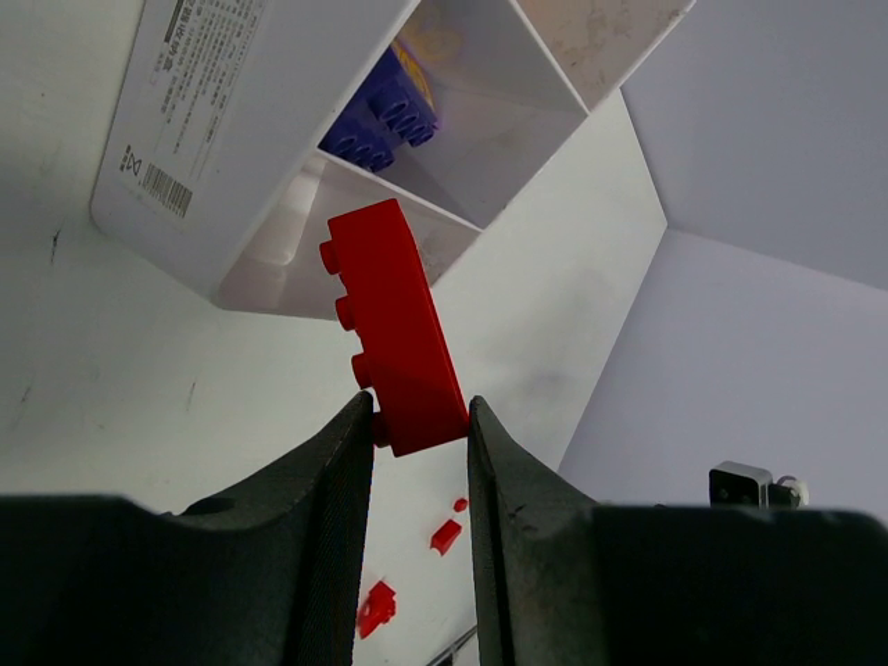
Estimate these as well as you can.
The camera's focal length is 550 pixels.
gripper nearer the red brick-shaped lego at x=397, y=326 vs the white three-compartment tray at x=208, y=151 ... The red brick-shaped lego.
